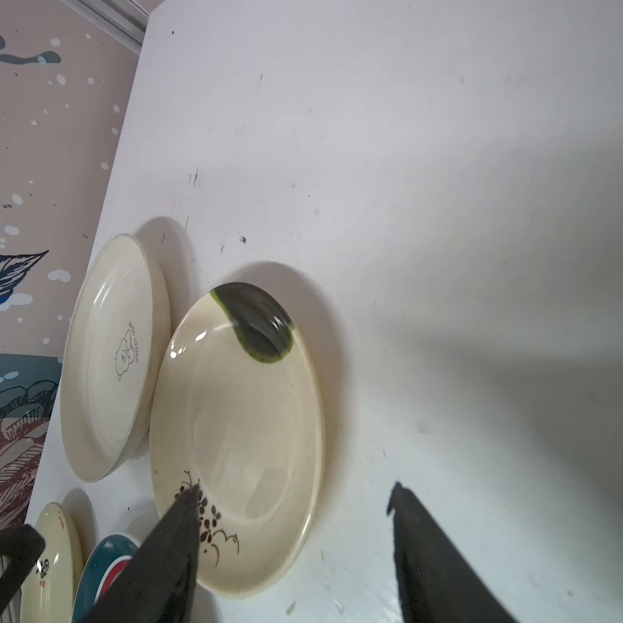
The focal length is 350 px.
With a tolerance of 0.031 m, is the gripper pointed at the cream plate near (237, 407)?
Answer: no
Distance the end effector must still advance to come level with the cream plate near (237, 407) in metres? A rough figure will do.
Answer: 0.10 m
